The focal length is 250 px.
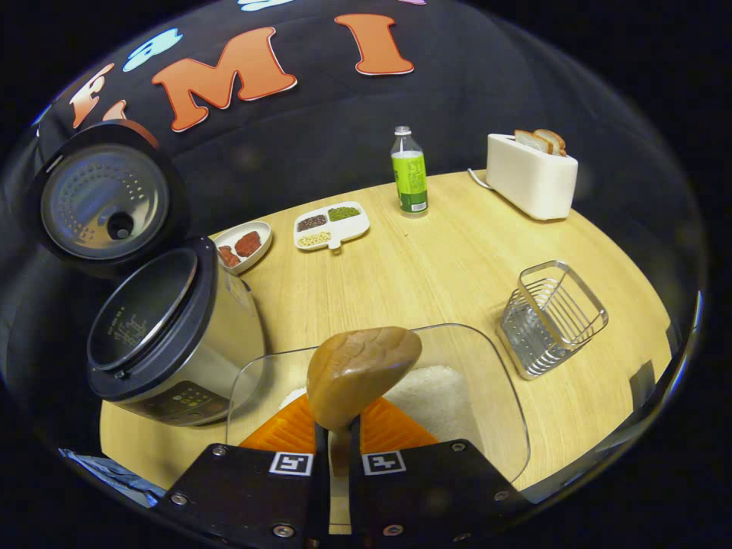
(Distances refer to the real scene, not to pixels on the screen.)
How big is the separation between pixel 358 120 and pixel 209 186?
1.558 feet

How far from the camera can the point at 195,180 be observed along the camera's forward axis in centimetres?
53.4

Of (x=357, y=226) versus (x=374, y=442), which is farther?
(x=357, y=226)

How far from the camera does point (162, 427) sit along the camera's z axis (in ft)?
0.66

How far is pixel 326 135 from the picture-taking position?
0.54m

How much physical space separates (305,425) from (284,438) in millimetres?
14

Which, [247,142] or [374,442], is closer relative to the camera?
[374,442]

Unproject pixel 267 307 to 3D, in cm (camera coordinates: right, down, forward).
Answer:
(-16.2, 6.2, 37.6)

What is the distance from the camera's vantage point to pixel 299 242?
18.70 inches

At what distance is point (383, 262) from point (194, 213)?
635 millimetres

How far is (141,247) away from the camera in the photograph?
22.7 centimetres

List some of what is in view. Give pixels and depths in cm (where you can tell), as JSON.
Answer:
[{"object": "rice cooker", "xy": [173, 335], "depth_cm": 14.4}, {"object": "clear container", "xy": [501, 381]}, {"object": "wooden table", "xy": [455, 259], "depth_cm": 37.5}]

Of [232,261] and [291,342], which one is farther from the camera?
[232,261]

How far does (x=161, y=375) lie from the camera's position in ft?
0.39

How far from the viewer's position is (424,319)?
0.999ft

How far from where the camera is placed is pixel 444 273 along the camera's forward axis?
1.176 ft

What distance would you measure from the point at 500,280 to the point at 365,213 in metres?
0.31

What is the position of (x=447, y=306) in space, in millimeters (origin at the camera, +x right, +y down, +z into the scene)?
(110, 47, 313)
